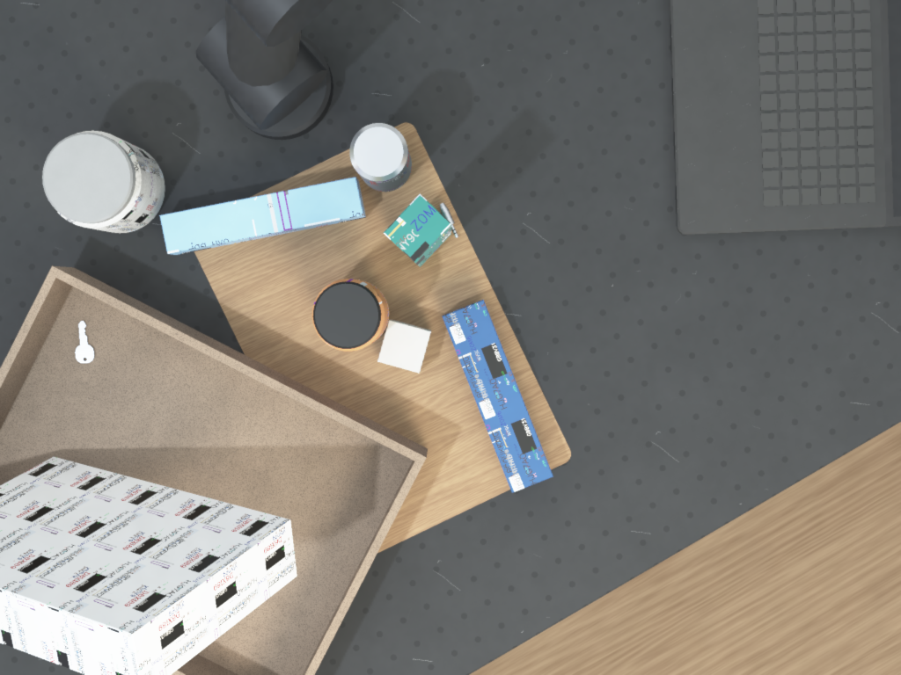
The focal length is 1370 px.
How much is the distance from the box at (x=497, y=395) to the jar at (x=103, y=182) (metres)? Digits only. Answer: 0.42
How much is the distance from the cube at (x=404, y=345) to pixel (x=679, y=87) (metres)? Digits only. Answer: 0.38
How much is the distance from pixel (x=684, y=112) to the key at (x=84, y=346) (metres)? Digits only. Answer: 0.64
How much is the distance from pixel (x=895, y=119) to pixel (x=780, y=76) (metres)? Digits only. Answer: 0.12
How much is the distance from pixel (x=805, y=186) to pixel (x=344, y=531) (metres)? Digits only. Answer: 0.58
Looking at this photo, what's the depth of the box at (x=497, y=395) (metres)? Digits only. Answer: 1.34
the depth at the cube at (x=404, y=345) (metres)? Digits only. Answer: 1.34
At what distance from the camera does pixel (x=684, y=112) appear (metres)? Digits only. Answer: 1.36
